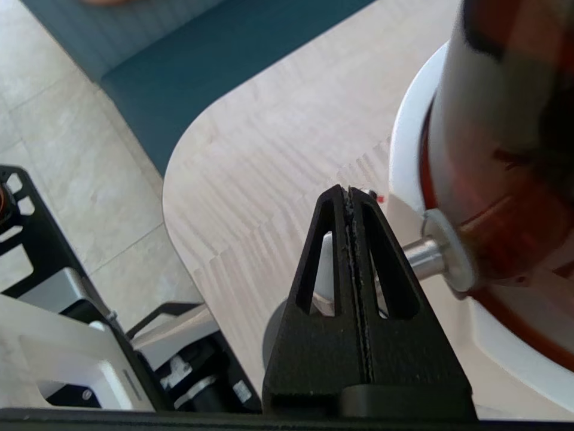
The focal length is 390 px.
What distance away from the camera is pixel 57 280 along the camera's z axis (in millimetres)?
452

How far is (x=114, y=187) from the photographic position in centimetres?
124.5

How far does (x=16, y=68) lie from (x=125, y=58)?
3.028ft

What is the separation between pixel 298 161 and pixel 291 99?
8.9cm

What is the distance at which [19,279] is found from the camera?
465 mm

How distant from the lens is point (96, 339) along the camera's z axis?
0.40 m

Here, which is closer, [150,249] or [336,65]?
[336,65]

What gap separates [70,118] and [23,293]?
1149 millimetres

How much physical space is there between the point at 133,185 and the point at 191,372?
0.72 meters

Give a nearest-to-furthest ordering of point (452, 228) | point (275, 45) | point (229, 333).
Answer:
point (452, 228) → point (229, 333) → point (275, 45)

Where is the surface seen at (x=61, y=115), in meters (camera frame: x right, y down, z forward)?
(-0.809, -0.359, 1.428)

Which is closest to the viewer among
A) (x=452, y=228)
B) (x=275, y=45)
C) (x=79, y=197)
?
(x=452, y=228)

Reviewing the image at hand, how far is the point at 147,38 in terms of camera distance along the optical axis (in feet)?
3.25

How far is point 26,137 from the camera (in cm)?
142.7

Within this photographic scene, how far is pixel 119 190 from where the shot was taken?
1.24m

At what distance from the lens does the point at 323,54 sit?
48.7 centimetres

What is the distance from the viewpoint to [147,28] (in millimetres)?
973

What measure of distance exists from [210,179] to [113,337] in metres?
0.21

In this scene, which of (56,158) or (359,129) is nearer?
(359,129)

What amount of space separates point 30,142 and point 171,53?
0.77 metres

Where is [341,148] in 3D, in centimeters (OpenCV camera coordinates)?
(6.1, -7.4, 42.8)

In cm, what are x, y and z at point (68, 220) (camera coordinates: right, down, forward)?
(-68.3, 1.6, 124.1)

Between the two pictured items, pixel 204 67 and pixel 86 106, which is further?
pixel 86 106
